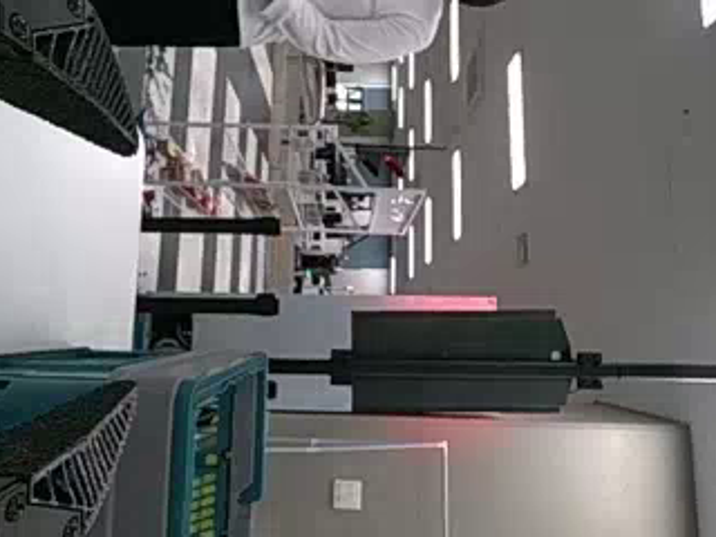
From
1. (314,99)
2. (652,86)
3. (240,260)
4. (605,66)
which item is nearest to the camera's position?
(652,86)

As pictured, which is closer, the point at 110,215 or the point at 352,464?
the point at 110,215

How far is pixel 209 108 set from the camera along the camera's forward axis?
3.823m

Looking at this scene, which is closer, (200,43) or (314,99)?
(200,43)

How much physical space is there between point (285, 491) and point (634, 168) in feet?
8.189

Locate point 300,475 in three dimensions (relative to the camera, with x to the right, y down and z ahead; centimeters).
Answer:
(-26.6, 95.7, 222.3)

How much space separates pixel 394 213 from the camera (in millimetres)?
2231

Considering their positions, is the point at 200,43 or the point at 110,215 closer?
the point at 110,215

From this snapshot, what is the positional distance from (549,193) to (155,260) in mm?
2895

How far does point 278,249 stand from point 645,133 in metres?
3.487

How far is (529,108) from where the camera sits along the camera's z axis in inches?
166.90

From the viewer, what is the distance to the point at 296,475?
2223 millimetres

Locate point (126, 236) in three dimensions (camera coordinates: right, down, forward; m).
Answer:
(-0.341, -0.048, 0.690)

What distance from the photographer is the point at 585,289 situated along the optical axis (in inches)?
126.27

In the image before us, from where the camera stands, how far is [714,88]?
7.197ft

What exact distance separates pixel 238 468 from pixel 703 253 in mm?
2357

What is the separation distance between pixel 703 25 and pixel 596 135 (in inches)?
36.35

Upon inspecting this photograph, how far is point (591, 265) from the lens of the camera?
314.2 cm

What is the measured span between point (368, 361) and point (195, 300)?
2.423 feet

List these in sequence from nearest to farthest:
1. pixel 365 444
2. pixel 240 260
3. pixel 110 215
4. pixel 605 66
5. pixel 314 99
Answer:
pixel 110 215
pixel 365 444
pixel 605 66
pixel 240 260
pixel 314 99

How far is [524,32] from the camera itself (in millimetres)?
4450

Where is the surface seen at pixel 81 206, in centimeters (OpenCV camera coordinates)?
(-34.2, -7.6, 57.6)

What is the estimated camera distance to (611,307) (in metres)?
2.910
